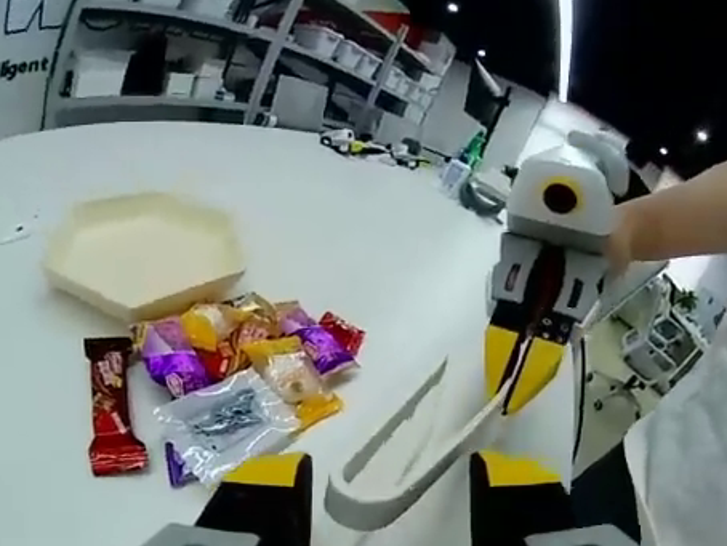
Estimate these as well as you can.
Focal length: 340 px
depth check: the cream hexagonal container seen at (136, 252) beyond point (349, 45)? nope
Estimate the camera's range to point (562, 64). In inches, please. 118.7 inches
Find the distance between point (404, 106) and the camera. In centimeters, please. 390.7 centimeters
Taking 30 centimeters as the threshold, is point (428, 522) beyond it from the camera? nope
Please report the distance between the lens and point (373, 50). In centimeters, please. 325.4 centimeters
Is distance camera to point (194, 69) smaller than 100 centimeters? nope
